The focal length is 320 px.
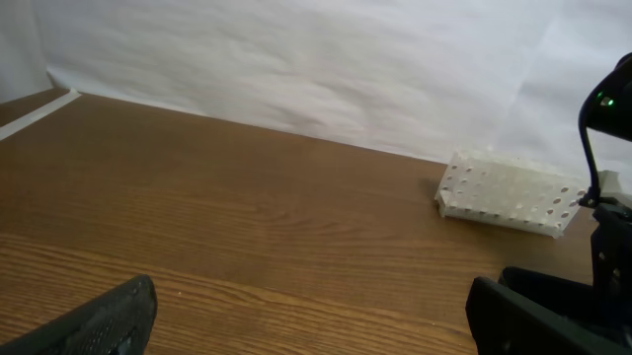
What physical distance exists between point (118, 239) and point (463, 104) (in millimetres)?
576

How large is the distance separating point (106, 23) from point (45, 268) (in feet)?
1.549

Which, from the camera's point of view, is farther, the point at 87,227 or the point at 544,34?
the point at 544,34

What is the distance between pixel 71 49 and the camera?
1.971ft

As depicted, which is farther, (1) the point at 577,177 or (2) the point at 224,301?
(1) the point at 577,177

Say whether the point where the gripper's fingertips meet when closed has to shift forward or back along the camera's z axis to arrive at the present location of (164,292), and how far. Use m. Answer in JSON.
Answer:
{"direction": "forward", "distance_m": 0.195}

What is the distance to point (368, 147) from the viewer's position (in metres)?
0.639

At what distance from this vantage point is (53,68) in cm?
62.5

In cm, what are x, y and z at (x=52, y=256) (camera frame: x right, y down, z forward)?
(-24.6, 7.5, 30.4)

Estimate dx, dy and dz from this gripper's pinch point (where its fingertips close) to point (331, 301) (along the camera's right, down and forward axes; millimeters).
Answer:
(21, 84, 215)

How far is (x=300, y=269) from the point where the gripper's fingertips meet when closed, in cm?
25.3

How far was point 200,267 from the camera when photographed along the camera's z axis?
32.2cm

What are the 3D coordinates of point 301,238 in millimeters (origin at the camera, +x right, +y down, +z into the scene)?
(-9, 72, 384)

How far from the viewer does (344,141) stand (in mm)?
637

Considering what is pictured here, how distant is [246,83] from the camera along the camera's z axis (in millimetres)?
595

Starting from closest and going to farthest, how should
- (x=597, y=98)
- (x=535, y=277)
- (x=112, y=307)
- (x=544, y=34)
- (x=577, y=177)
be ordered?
(x=112, y=307), (x=597, y=98), (x=535, y=277), (x=577, y=177), (x=544, y=34)

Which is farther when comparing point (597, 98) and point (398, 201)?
point (398, 201)

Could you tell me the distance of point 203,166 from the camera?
489 mm

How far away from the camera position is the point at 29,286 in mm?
275

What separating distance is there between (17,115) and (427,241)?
67.9 centimetres

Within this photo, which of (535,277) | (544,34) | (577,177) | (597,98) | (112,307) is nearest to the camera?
(112,307)

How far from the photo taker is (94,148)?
1.586ft

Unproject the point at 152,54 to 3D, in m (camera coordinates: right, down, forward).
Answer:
(-0.290, -0.229, 0.588)

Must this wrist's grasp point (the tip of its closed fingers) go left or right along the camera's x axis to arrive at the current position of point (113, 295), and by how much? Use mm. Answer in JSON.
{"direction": "left", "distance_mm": 51}

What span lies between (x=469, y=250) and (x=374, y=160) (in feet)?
0.803

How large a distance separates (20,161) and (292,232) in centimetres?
38.1

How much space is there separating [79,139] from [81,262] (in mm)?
278
